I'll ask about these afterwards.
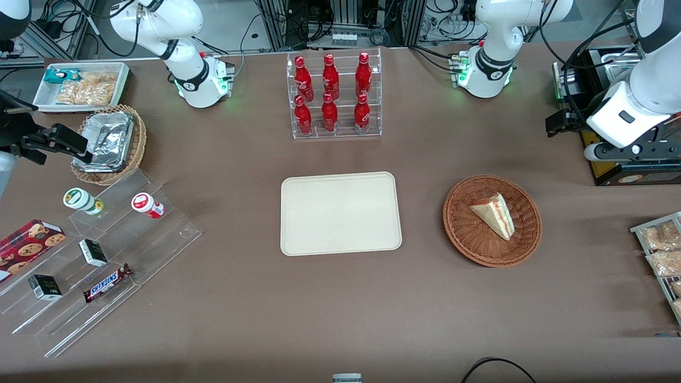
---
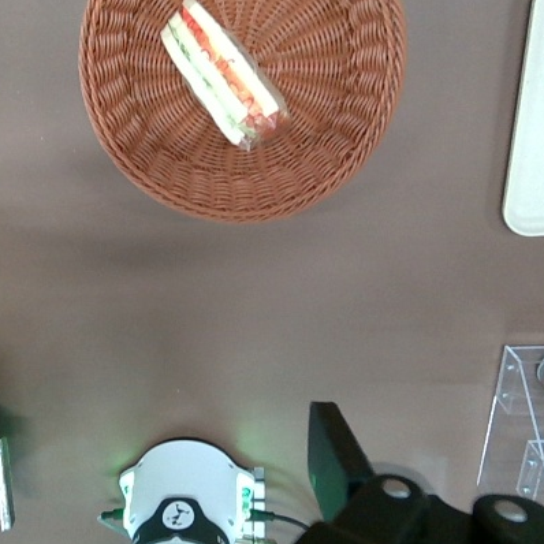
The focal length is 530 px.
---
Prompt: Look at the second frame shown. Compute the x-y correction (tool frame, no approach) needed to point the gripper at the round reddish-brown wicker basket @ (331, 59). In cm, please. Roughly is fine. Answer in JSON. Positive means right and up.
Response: {"right_cm": 14, "up_cm": 17}

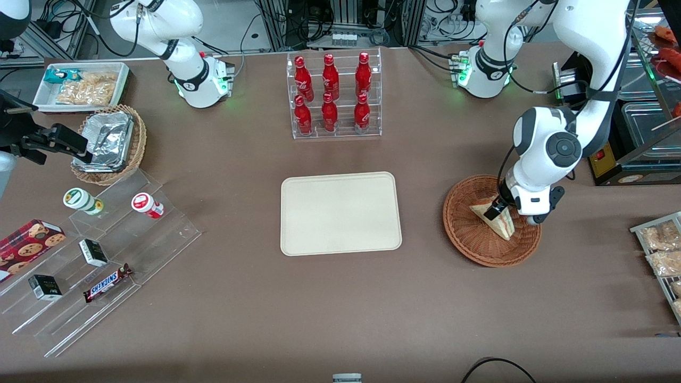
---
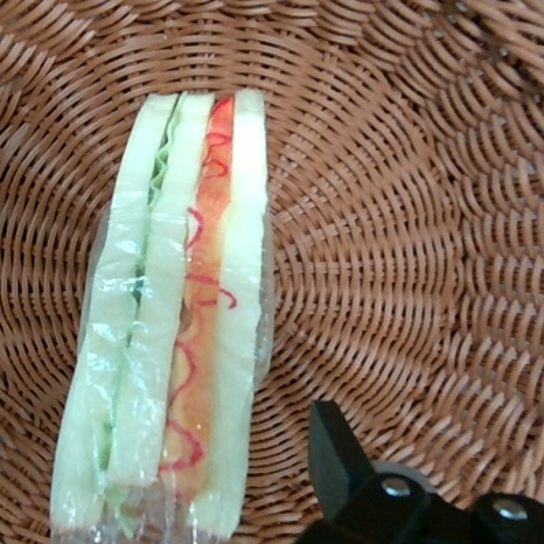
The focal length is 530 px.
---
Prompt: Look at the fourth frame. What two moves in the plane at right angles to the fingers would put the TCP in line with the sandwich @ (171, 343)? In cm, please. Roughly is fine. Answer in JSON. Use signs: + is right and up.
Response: {"right_cm": 1, "up_cm": 3}

